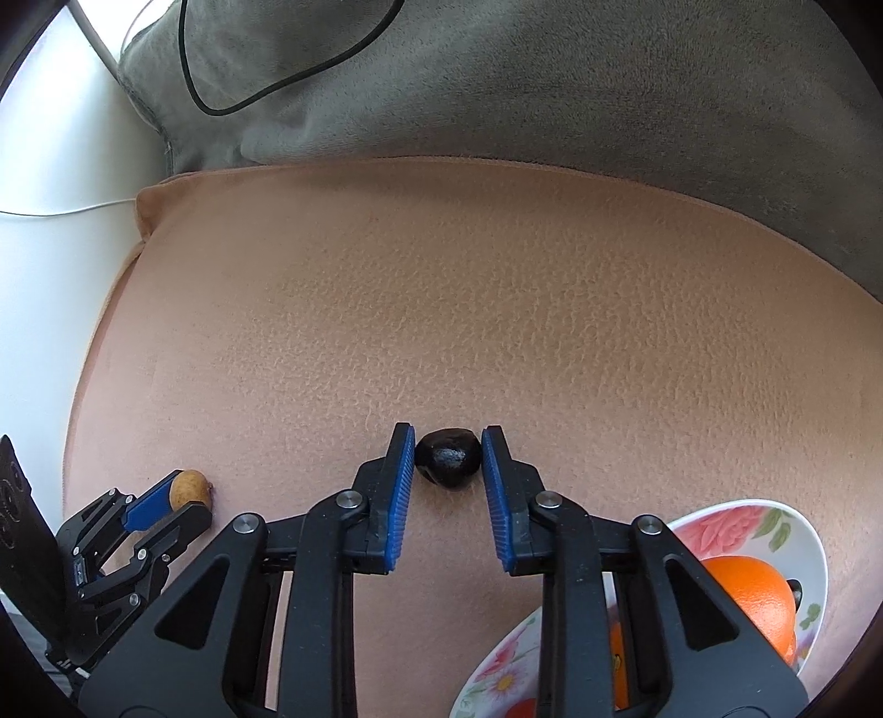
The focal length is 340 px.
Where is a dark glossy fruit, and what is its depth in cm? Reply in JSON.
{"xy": [447, 457], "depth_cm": 11.8}
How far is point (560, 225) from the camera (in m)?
0.16
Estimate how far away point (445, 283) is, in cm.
16.2
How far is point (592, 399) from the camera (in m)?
0.13
